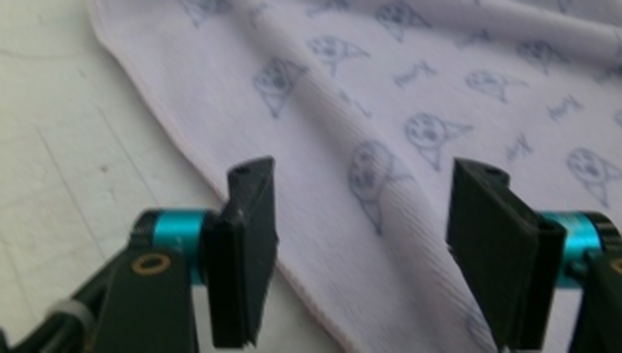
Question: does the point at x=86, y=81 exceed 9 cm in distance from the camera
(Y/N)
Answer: Y

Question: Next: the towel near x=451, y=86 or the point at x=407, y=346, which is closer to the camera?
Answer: the point at x=407, y=346

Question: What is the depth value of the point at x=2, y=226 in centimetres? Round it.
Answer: 12 cm

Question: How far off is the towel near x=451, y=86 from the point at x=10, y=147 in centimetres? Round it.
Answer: 17 cm

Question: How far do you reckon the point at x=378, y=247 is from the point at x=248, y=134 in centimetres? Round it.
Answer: 6 cm

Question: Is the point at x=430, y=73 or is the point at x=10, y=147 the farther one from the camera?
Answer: the point at x=430, y=73

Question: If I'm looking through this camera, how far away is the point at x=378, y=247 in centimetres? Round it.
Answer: 12 cm

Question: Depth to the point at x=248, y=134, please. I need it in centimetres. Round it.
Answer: 15 cm

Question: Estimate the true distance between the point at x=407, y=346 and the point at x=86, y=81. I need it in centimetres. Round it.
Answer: 14 cm

